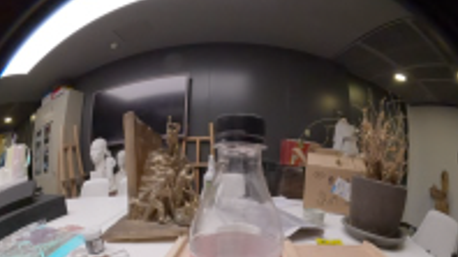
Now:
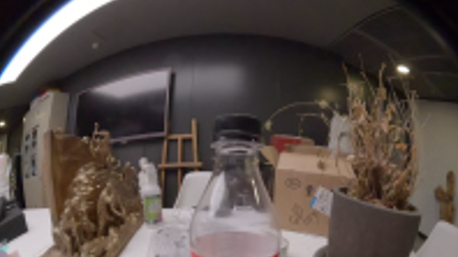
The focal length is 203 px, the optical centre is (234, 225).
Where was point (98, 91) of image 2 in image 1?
[116, 91]
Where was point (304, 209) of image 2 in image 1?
[327, 194]
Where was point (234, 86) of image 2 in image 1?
[248, 93]
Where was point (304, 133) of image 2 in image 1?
[310, 137]
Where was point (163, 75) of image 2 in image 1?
[181, 79]
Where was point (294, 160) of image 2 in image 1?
[319, 158]
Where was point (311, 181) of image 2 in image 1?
[332, 173]
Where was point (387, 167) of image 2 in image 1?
[384, 162]
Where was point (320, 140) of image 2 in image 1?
[324, 143]
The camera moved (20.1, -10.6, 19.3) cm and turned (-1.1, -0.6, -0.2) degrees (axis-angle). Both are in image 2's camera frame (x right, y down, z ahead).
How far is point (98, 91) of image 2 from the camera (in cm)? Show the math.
Same point in image 1: (116, 91)
Lens distortion: too large to triangulate
Estimated depth: about 172.1 cm
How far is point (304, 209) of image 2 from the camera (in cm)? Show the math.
Same point in image 1: (327, 194)
Lens distortion: too large to triangulate
Estimated depth: about 65.9 cm
